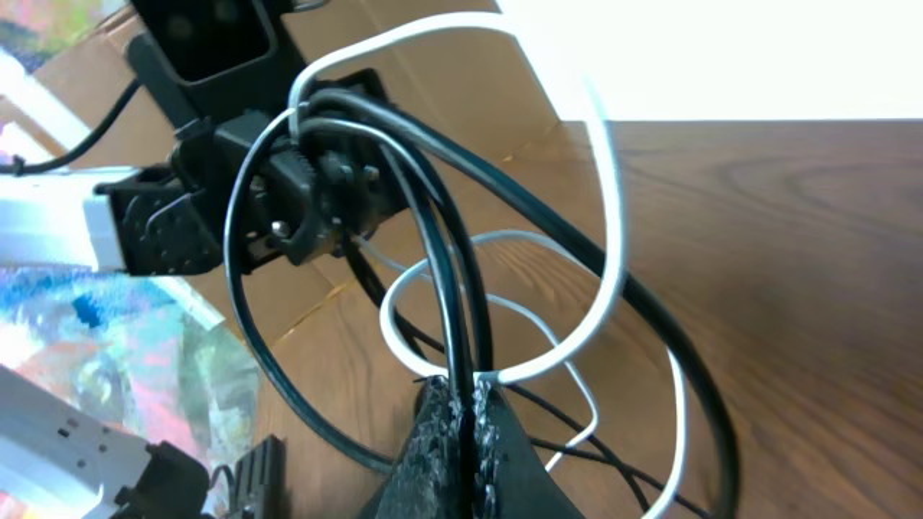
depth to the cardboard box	37.3 in
